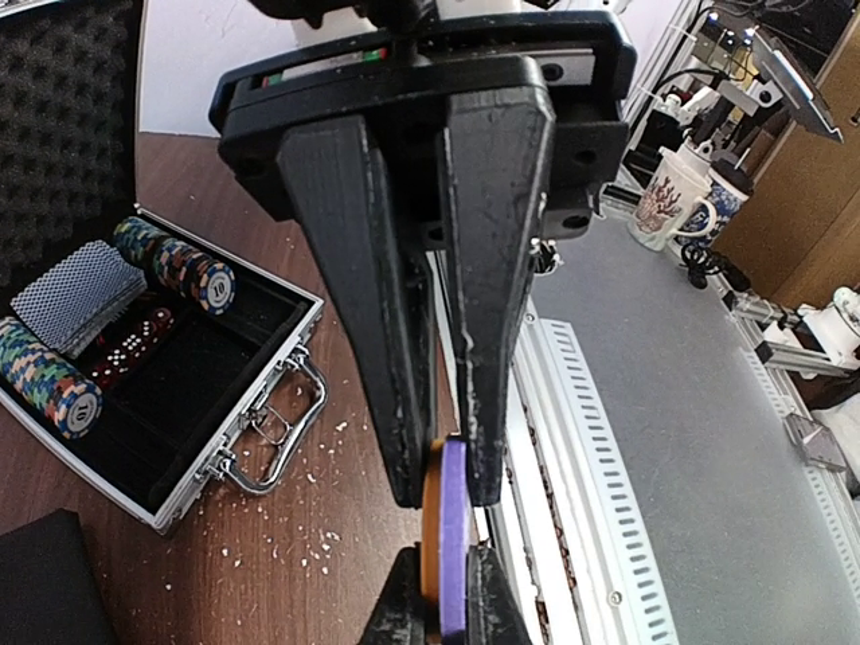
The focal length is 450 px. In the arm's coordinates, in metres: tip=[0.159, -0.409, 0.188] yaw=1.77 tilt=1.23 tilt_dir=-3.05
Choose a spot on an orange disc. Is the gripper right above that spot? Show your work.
Orange disc: pixel (434, 466)
Where the gripper would land: (446, 566)
Gap right in the picture ≈ -0.010 m
Gap up in the picture ≈ 0.013 m
Picture right, in the arm's axes = (cos(yaw), sin(yaw)) = (cos(1.77), sin(1.77)) = (-0.198, 0.980)
Picture up, in the arm's axes = (-sin(yaw), cos(yaw)) = (-0.980, -0.198)
Move = gap right · picture right + gap up · picture up = -0.010 · (-0.198, 0.980) + 0.013 · (-0.980, -0.198) = (-0.011, -0.012) m
Target = tip + move = (0.159, -0.409) + (-0.011, -0.012) = (0.148, -0.421) m
Length of the move = √((-0.011)² + (-0.012)²) = 0.016 m
Lined up (within 0.02 m)? 0.016 < 0.02, so yes
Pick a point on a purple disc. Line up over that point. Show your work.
Purple disc: pixel (454, 491)
Where the gripper would land: (446, 566)
Gap right in the picture ≈ -0.007 m
Gap up in the picture ≈ 0.006 m
Picture right, in the arm's axes = (cos(yaw), sin(yaw)) = (cos(1.77), sin(1.77)) = (-0.198, 0.980)
Picture up, in the arm's axes = (-sin(yaw), cos(yaw)) = (-0.980, -0.198)
Move = gap right · picture right + gap up · picture up = -0.007 · (-0.198, 0.980) + 0.006 · (-0.980, -0.198) = (-0.004, -0.008) m
Target = tip + move = (0.159, -0.409) + (-0.004, -0.008) = (0.155, -0.417) m
Length of the move = √((-0.004)² + (-0.008)²) = 0.009 m
Lined up before the move (within 0.02 m)? 0.009 < 0.02, so yes
